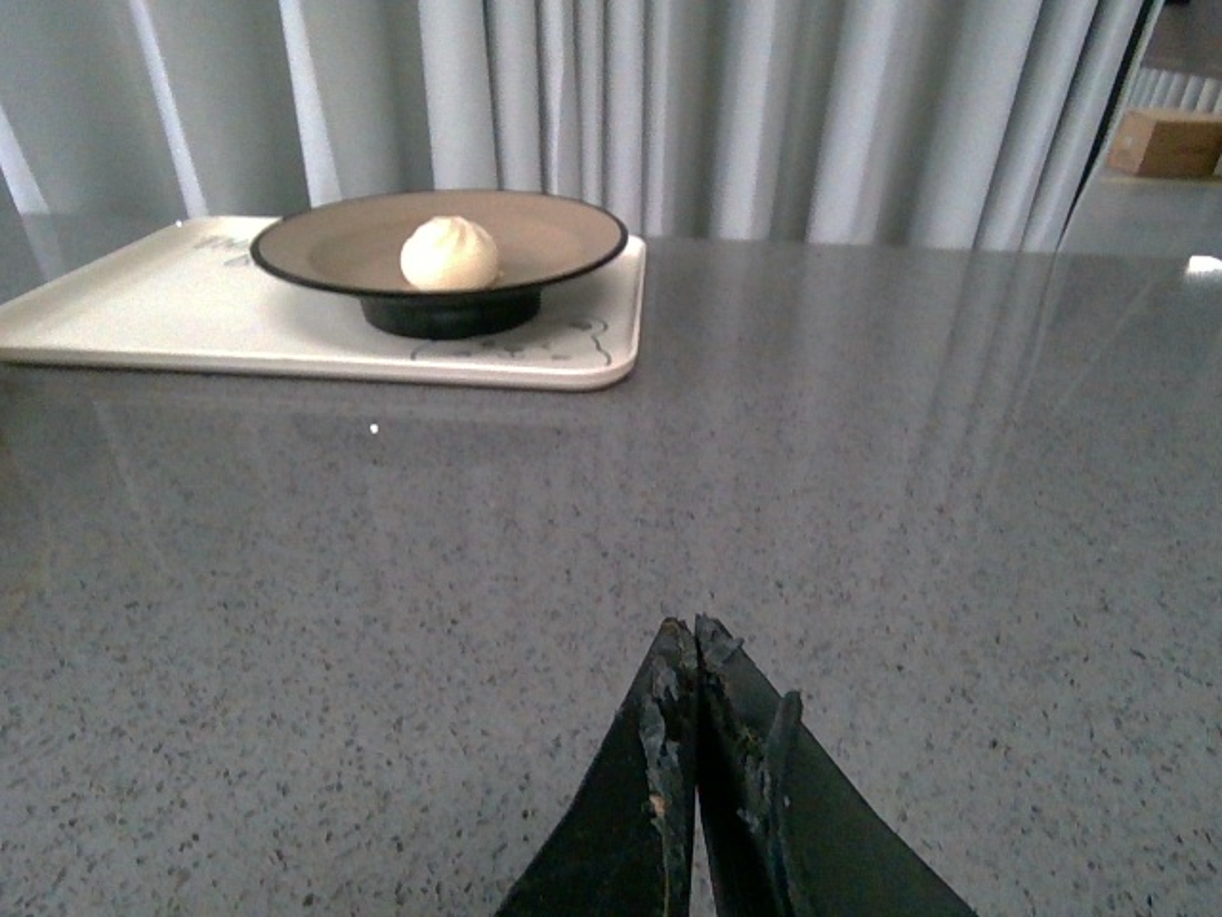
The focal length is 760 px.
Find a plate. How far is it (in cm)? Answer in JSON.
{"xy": [340, 247], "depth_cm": 49.8}
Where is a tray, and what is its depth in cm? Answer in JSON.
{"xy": [180, 300], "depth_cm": 51.1}
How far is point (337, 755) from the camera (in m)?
0.209
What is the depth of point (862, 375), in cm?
43.4
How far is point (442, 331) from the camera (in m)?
0.452
